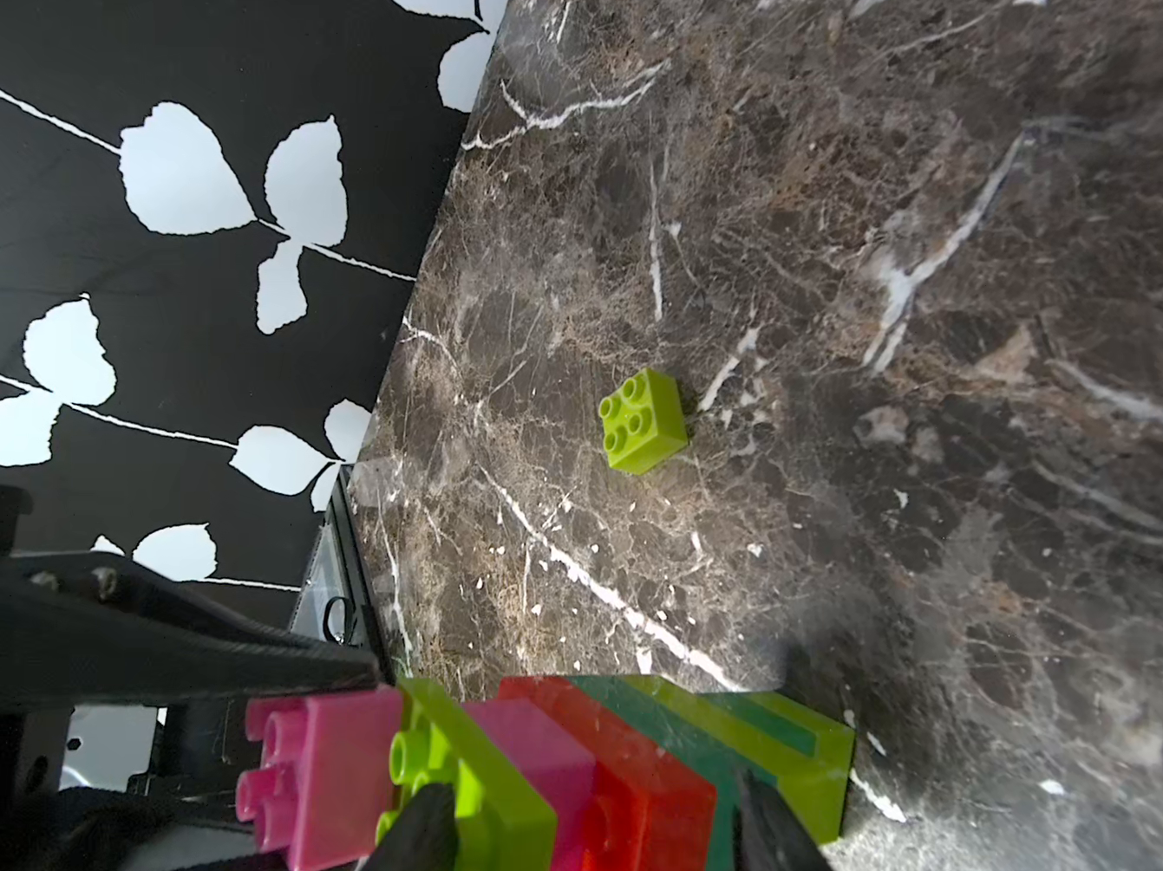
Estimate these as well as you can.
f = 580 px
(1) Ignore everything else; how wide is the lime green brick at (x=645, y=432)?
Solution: The lime green brick at (x=645, y=432): about 36 mm.
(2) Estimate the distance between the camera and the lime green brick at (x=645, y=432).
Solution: Close to 244 mm.
